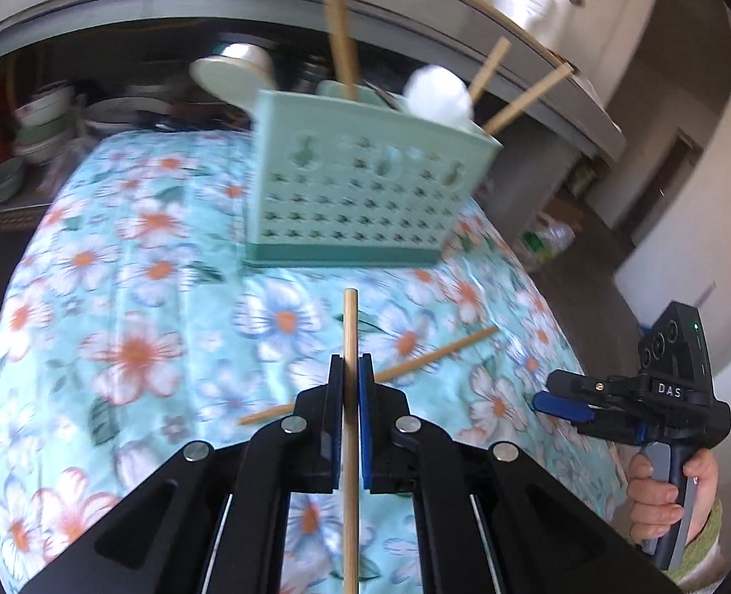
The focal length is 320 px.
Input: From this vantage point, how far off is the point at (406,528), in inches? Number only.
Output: 6
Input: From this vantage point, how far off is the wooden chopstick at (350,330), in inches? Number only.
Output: 5
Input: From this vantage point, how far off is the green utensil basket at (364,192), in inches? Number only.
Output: 9
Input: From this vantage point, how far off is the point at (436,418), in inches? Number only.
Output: 8
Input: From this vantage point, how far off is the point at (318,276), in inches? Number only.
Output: 9
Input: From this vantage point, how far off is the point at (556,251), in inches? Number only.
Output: 34
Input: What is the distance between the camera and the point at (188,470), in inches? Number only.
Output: 2
